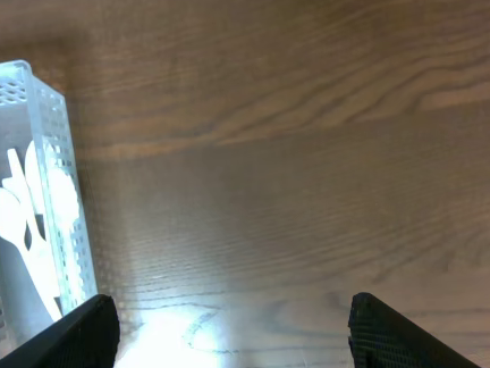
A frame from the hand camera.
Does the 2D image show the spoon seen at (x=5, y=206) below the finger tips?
no
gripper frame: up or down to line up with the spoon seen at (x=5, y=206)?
down
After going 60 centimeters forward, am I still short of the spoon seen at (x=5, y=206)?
no
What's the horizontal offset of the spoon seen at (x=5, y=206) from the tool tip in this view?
24.4 centimeters to the left
